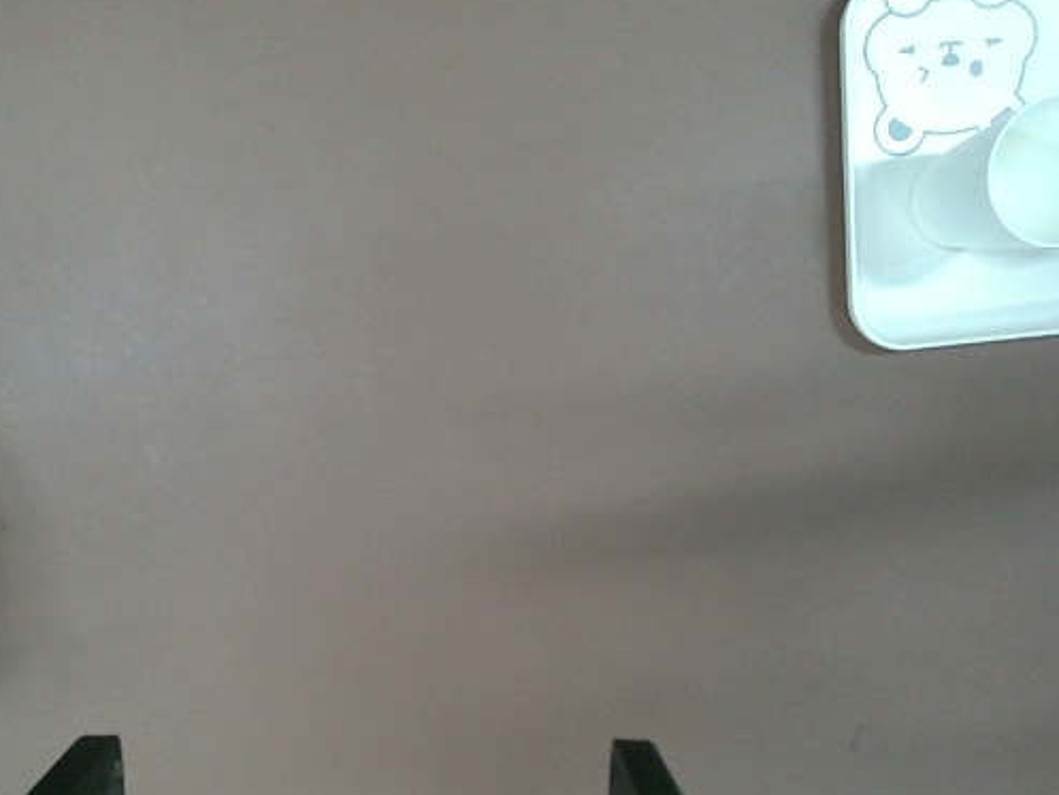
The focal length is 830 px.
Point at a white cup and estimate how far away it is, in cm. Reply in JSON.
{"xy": [1015, 186], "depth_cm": 46.4}
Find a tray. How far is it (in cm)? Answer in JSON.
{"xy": [957, 41], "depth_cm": 48.9}
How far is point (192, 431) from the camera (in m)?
0.514
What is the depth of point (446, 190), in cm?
49.8
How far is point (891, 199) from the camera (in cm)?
50.0
